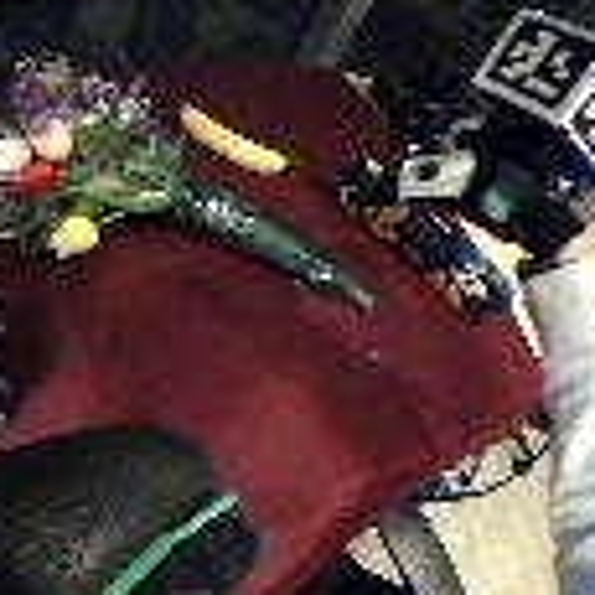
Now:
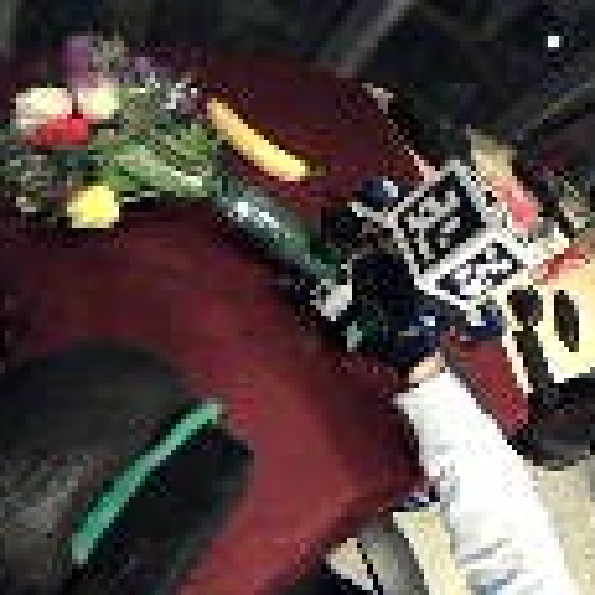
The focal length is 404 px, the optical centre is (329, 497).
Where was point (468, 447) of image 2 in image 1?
moved
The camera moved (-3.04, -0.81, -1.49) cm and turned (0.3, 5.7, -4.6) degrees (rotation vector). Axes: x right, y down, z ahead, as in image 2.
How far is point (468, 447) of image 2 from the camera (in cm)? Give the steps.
Same point in image 1: it moved, so can't triangulate
Depth by eye ≈ 38.3 cm
